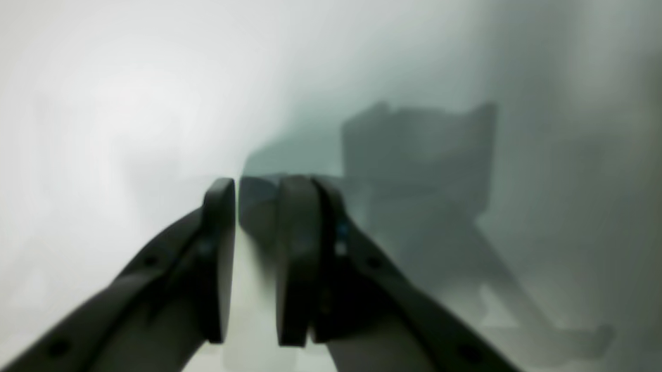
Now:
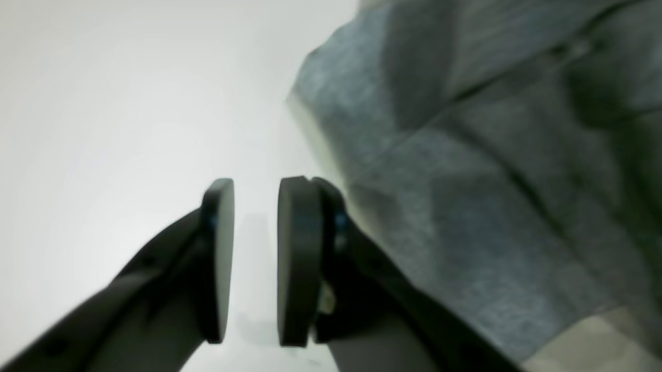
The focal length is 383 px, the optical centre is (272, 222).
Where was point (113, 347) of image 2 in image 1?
on the gripper
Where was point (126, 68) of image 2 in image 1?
out of view
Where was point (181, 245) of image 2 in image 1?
on the gripper
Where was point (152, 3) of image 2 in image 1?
out of view
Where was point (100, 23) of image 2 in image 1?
out of view
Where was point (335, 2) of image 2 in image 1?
out of view
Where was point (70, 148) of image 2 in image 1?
out of view
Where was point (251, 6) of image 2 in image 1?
out of view
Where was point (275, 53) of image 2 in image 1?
out of view
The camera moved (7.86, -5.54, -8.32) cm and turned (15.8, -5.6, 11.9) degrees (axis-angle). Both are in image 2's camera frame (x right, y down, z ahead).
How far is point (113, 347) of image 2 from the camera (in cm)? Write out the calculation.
In image 1: it moves with the camera, so can't triangulate
Estimated depth ≈ 6.2 cm
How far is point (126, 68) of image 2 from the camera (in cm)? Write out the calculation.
In image 1: out of view, so can't triangulate
Estimated depth ≈ 19.6 cm
